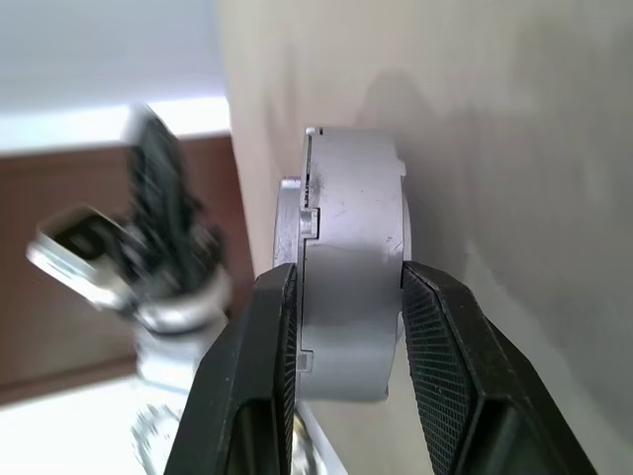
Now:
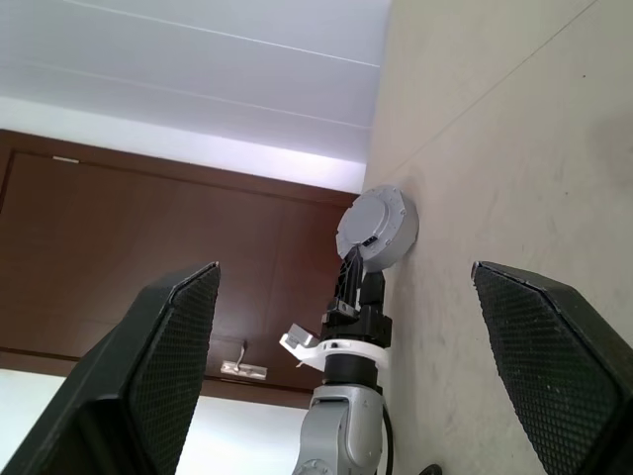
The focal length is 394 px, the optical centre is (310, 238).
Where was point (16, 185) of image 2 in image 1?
out of view
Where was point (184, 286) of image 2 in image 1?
on the gripper
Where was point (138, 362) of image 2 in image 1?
on the gripper
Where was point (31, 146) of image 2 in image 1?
out of view
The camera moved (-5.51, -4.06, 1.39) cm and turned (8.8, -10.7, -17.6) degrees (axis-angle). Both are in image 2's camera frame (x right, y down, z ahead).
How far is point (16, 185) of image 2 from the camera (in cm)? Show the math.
Same point in image 1: out of view, so can't triangulate
Estimated depth ≈ 115.4 cm
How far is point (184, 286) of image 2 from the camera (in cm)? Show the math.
Same point in image 1: it moves with the camera, so can't triangulate
Estimated depth ≈ 8.1 cm
